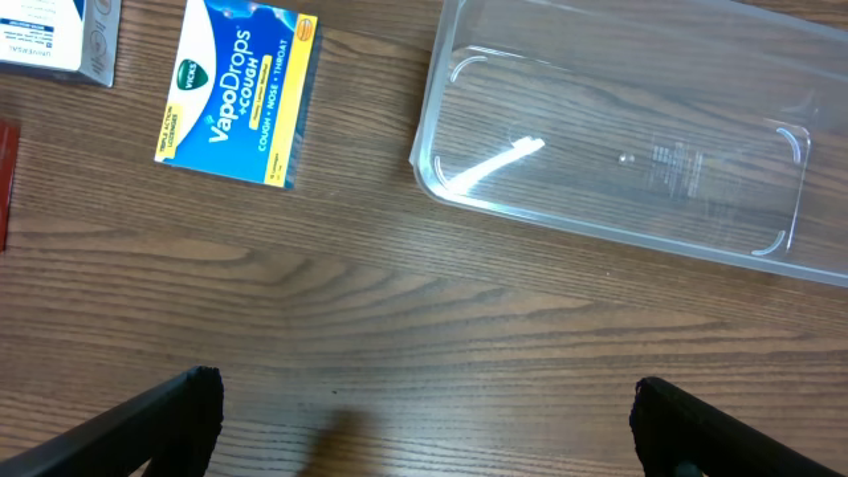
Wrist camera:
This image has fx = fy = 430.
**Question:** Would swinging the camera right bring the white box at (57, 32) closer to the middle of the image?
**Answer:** no

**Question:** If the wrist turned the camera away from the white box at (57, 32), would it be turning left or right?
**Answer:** right

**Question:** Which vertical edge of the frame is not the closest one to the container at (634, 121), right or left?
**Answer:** left

